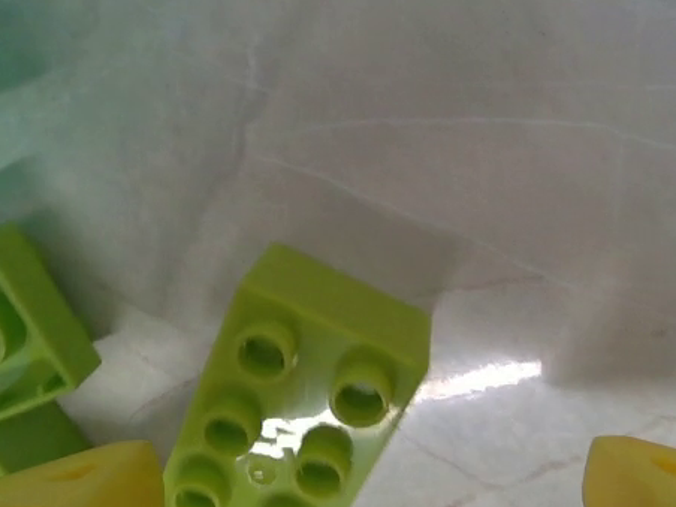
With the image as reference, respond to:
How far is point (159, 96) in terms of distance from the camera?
0.10 meters

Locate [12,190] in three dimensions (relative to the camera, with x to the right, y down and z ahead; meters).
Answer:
(-0.061, -0.012, 0.112)

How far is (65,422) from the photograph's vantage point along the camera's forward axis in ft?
0.41

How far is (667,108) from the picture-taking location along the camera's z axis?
8.8 cm

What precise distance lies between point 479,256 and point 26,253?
0.263 ft

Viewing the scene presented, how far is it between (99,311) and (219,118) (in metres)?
0.05

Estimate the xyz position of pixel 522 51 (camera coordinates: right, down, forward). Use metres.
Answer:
(0.029, -0.031, 0.089)

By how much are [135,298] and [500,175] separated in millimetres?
72

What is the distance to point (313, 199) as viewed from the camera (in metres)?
0.10

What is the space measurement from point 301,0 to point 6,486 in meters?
0.08

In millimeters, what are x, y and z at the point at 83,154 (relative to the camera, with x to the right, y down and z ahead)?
(-46, -18, 107)

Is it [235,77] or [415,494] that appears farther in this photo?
[415,494]

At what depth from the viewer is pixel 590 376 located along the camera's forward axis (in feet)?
0.34

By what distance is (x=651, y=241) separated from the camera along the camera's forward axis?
0.312 feet

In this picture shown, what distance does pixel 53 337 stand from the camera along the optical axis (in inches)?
4.17

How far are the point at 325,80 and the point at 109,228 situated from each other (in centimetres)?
4.9

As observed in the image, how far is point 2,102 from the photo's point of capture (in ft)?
0.35

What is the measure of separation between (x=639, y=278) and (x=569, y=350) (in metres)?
0.02

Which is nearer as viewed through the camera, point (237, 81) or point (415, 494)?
point (237, 81)

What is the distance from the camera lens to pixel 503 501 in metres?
0.12

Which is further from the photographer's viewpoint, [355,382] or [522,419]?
[522,419]
